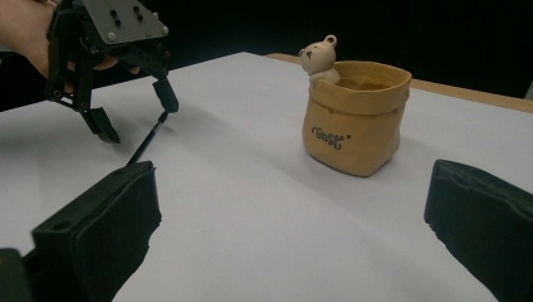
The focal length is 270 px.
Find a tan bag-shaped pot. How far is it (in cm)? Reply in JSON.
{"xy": [356, 107], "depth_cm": 19.8}
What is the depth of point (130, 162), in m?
0.28
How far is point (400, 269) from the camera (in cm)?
15.9
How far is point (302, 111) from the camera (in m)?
0.36
